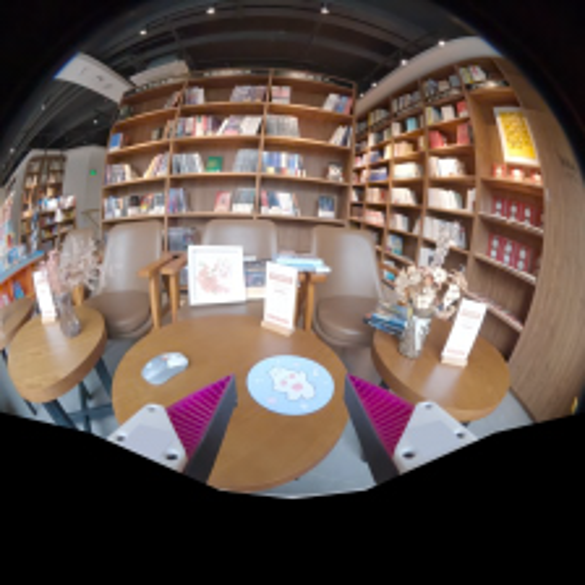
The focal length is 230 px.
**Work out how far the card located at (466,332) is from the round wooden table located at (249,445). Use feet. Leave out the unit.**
2.2

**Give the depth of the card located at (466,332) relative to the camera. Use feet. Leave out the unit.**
1.8

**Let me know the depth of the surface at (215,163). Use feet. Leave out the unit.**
6.2

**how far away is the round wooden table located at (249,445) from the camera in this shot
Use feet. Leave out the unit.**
1.1

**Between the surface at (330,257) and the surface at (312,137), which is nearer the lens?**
surface at (330,257)

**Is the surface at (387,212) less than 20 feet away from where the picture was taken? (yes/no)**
Yes

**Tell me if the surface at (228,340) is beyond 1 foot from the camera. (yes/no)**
Yes

